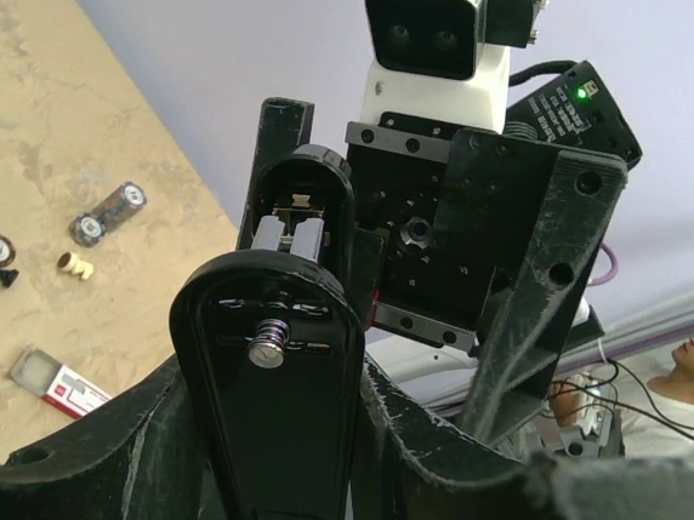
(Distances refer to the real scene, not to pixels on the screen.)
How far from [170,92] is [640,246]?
784 millimetres

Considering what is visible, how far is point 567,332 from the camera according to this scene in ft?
0.637

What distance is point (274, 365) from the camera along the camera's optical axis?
0.107m

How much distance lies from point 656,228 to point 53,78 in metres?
0.895

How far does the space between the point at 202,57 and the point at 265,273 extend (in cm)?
83.0

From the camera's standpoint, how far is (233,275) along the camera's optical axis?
0.095 meters

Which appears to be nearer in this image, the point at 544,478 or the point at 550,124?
the point at 544,478

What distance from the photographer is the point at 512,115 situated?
10.53 inches

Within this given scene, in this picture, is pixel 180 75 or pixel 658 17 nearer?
pixel 658 17

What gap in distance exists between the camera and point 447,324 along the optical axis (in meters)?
0.234

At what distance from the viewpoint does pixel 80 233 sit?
614 mm

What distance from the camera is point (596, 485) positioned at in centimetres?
3.4

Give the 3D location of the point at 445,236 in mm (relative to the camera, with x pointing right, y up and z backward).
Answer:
(40, 10, -219)

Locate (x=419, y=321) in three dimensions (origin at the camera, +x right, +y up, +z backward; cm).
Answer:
(3.2, -2.8, -23.8)

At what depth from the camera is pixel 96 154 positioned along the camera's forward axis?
27.78 inches

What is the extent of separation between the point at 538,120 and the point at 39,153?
60.7cm

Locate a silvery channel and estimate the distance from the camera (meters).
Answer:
(300,229), 0.120 meters

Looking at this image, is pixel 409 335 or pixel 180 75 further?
pixel 180 75
